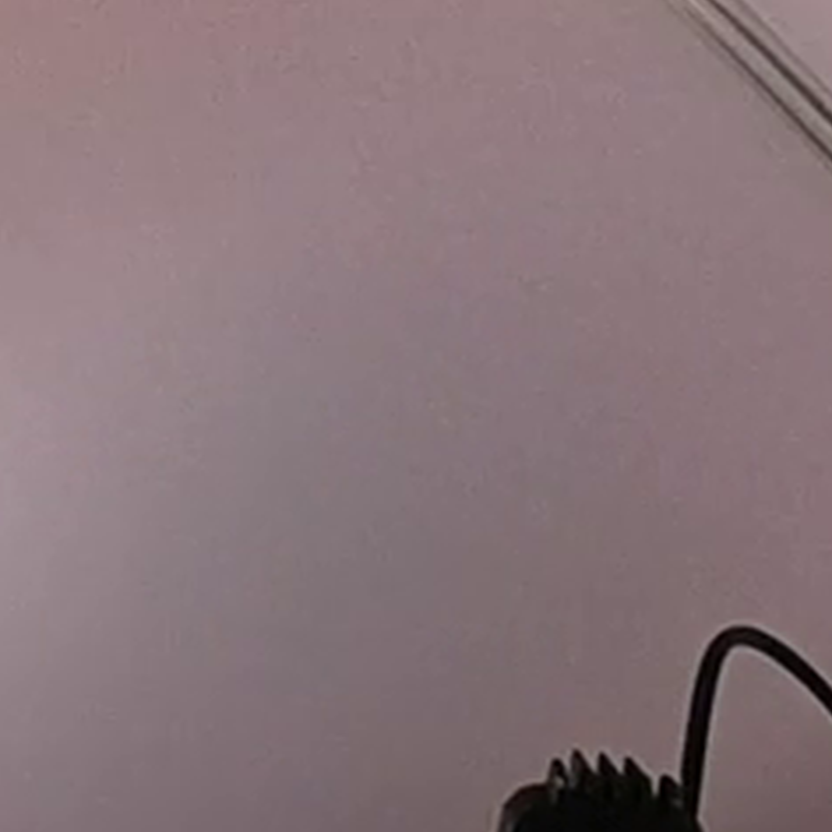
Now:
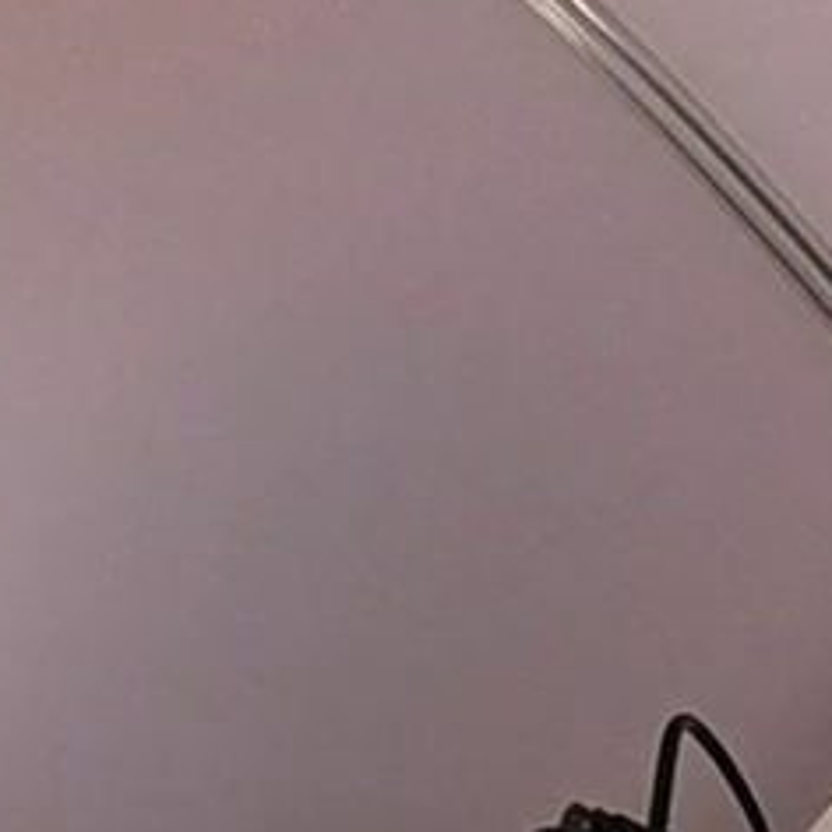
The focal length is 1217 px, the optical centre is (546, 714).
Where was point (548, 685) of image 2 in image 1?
[639, 631]
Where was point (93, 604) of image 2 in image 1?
[175, 551]
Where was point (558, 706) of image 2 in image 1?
[650, 652]
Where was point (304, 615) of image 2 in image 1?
[391, 560]
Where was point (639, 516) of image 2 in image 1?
[731, 459]
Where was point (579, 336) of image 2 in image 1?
[667, 277]
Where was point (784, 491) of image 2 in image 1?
out of view
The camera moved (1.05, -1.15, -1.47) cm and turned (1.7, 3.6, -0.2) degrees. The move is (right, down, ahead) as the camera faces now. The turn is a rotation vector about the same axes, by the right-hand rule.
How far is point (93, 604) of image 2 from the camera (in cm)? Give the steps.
Same point in image 1: (175, 551)
Lens distortion: too large to triangulate
Depth ≈ 75.5 cm
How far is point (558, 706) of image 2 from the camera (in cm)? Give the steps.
Same point in image 1: (650, 652)
Lens distortion: small
With the camera's turn undone = (650, 652) rotated by (-1.7, -3.6, 0.2) degrees = (573, 689)
Parallax in y = 689 - 706 = -17 px
Pixels from centre = 689 - 714 = -25 px
Depth = (focal length * move down - pixels from centre * move ahead) / parallax = (1217 * (-1.15) - (-25) * (-1.47)) / (-17) = (-1399.55 - 36.75) / (-17) = -1436.3 / (-17) = 84.5 cm
